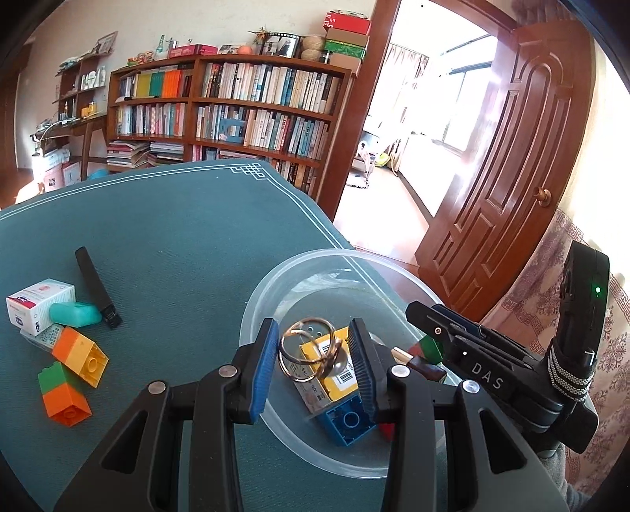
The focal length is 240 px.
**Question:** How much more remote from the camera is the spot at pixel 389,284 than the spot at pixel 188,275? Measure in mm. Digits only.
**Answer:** 43

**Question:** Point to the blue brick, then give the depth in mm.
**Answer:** 347,421, 148mm

